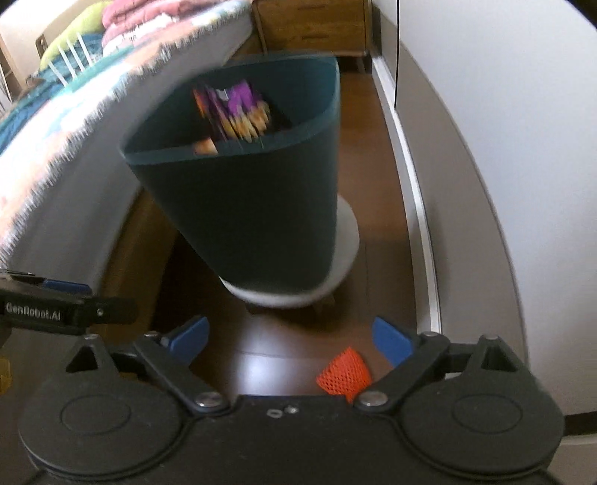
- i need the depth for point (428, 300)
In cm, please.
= 46.6
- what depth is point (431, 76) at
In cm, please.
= 38.7
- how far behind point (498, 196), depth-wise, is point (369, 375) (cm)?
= 26.6
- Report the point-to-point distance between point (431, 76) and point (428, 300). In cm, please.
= 41.9
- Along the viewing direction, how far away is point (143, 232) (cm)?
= 43.8
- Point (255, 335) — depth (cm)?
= 59.0
